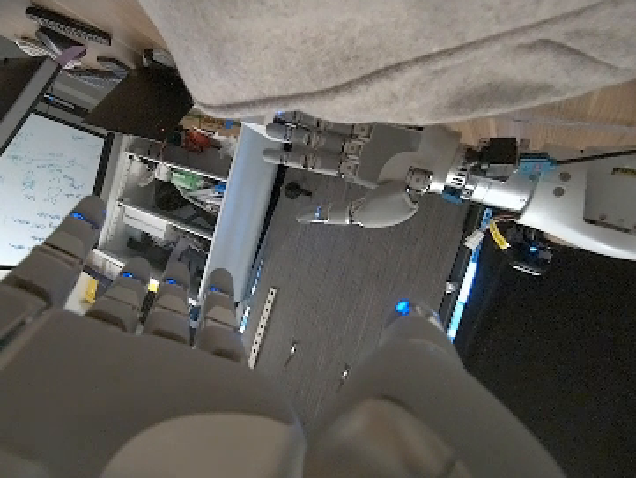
Question: Given 0.3 m, is the spot at pixel (236,52) nearer the camera than that? Reply YES or NO.
Answer: YES

Question: what's the real distance the spot at pixel (60,147) to the spot at pixel (268,350)
A rough figure will do. Tell me briefly.
Answer: The spot at pixel (60,147) and the spot at pixel (268,350) are 1.5 m apart.

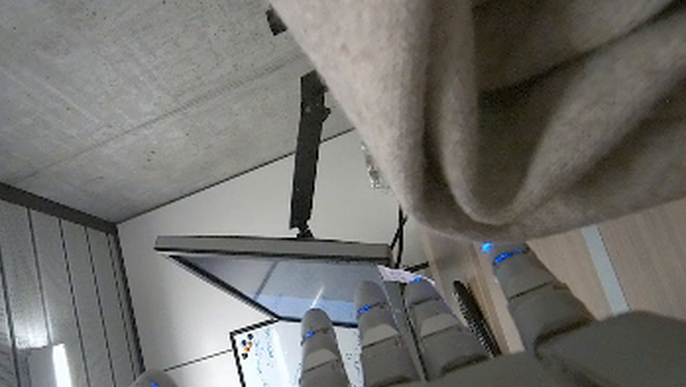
Question: Given 1 m, is the spot at pixel (280,228) nearer the camera than that? Reply YES or NO.
Answer: NO

Question: what's the real distance the spot at pixel (75,99) to the spot at pixel (266,362)
A rough figure will do. Tell me briefly.
Answer: The spot at pixel (75,99) and the spot at pixel (266,362) are 1.3 m apart.

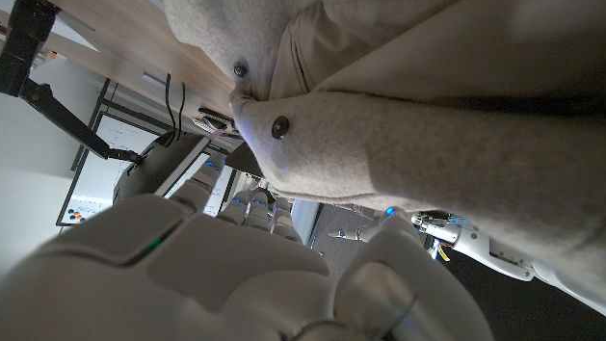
Question: Given 0.04 m, is the spot at pixel (452,105) nearer the camera than that? Reply YES or NO.
Answer: NO

Question: what's the real distance the spot at pixel (196,25) to the spot at pixel (196,50)
A rough figure will do. Tell me briefly.
Answer: The spot at pixel (196,25) and the spot at pixel (196,50) are 0.2 m apart.

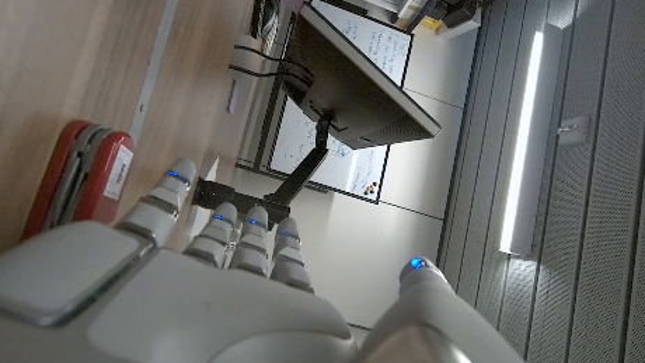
Question: Given 2.3 m, is the spot at pixel (603,281) nearer the camera than that? Reply YES or NO.
Answer: YES

Question: what's the real distance the spot at pixel (596,257) to the spot at pixel (208,196)
A rough figure will do. Tell me briefly.
Answer: The spot at pixel (596,257) and the spot at pixel (208,196) are 1.7 m apart.

